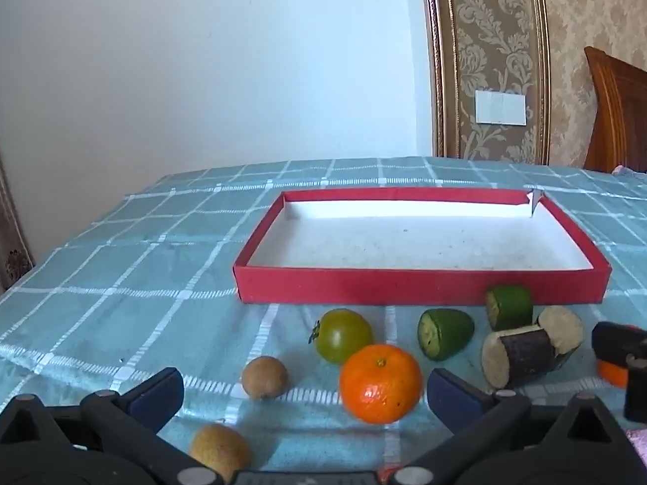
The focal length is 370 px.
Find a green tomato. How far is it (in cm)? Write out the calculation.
Position in the image: (341, 330)
Endpoints: (319, 353), (362, 316)
Size in the image = sqrt((362 - 319)**2 + (353 - 316)**2) = 57 px
Real size ~ 3.5 cm
Distance = focal length * real size / size in the image = 370 * 3.5 / 57 = 22.7 cm
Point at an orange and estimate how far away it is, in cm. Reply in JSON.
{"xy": [380, 382], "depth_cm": 17.5}
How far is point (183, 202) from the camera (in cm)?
57.1
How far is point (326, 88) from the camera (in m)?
0.86
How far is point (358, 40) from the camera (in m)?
0.80
